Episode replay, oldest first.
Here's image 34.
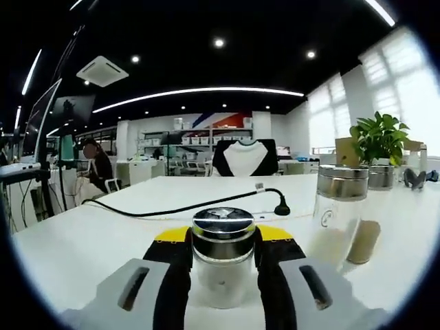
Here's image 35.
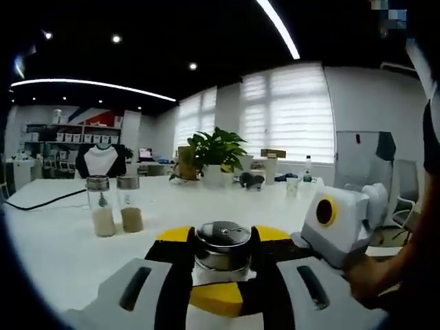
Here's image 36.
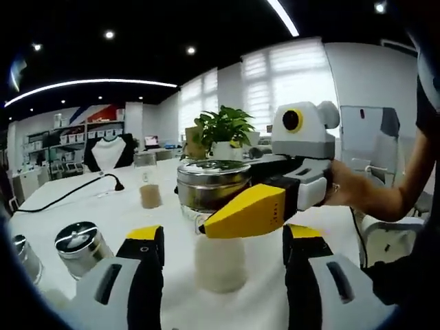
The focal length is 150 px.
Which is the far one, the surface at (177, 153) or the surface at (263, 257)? the surface at (177, 153)
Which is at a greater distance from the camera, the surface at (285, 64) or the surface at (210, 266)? the surface at (285, 64)
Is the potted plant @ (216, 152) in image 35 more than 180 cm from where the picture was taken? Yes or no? no
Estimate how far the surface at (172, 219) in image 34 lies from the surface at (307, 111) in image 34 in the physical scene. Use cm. ~447 cm
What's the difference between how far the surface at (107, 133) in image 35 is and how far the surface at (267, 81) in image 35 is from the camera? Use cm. ~110 cm
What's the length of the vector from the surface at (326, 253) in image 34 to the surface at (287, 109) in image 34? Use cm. ~552 cm
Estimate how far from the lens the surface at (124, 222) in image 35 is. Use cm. ~24 cm
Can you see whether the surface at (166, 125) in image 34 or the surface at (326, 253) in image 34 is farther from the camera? the surface at (166, 125) in image 34
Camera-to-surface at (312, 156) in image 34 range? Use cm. ~345 cm
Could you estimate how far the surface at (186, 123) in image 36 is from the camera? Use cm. ~390 cm
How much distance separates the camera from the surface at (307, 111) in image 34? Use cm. ~357 cm
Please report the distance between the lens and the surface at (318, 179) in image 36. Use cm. ~9 cm
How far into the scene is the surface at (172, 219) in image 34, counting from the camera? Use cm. ~27 cm
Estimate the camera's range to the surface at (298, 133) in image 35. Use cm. ~204 cm
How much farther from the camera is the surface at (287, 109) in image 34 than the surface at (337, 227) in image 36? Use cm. 453 cm
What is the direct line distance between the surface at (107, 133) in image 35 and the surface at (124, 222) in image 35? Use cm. ~488 cm
